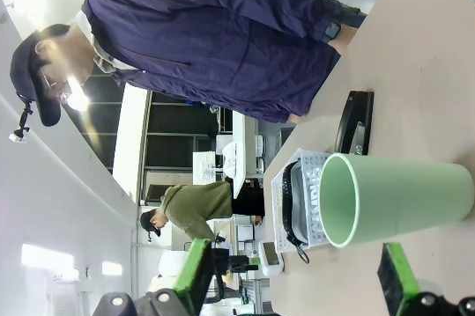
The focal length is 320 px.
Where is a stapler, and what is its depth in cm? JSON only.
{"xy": [356, 121], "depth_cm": 51.7}
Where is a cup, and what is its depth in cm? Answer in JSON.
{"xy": [396, 201], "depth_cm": 25.7}
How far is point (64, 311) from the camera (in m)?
2.161
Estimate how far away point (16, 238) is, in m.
1.707
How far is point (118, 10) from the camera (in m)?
0.605
